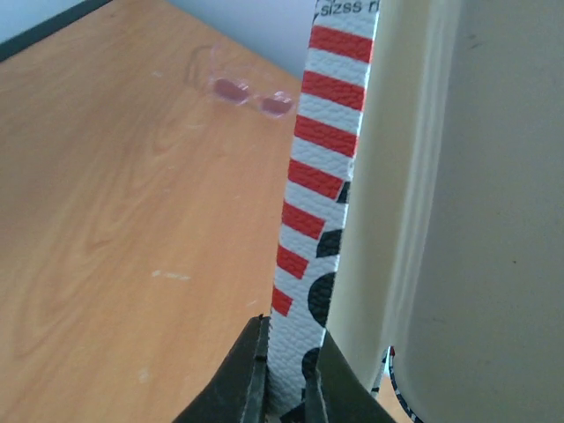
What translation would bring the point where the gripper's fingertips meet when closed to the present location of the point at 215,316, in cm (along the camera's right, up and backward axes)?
(-6.3, -6.5, -23.6)

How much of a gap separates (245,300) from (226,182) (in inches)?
6.03

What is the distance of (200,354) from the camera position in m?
0.30

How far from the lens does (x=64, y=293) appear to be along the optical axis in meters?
0.28

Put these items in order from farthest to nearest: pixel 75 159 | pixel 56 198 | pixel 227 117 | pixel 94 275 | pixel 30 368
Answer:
1. pixel 227 117
2. pixel 75 159
3. pixel 56 198
4. pixel 94 275
5. pixel 30 368

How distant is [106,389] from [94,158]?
231mm

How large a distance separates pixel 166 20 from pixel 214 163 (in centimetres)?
31.5

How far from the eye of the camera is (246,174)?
461mm

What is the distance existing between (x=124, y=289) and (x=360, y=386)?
29.3cm

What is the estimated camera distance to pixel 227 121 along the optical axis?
0.50 metres

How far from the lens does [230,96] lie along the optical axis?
537 mm

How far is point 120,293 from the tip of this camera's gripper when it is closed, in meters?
0.26

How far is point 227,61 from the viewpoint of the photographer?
1.951 feet

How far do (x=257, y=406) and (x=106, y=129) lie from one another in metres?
0.41

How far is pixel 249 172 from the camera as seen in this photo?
0.47 metres

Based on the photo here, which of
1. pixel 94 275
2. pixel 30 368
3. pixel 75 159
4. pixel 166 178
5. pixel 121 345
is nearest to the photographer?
pixel 30 368

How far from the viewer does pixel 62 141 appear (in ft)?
1.18

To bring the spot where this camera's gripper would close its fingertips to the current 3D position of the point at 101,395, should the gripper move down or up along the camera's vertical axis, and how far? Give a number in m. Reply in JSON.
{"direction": "down", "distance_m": 0.102}

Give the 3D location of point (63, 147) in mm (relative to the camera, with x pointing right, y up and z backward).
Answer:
(-226, 68, -357)

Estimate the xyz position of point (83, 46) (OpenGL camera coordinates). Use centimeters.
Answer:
(-26.1, 22.2, -45.5)

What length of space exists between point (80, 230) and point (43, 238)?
1.16 inches

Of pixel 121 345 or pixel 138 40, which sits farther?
pixel 138 40

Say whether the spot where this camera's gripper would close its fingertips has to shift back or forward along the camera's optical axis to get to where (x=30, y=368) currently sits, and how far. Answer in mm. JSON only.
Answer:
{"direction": "forward", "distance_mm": 151}

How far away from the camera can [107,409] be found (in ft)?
0.83

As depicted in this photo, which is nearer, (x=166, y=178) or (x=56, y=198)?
(x=56, y=198)

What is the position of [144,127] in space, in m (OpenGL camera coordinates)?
(-0.166, 0.105, -0.425)
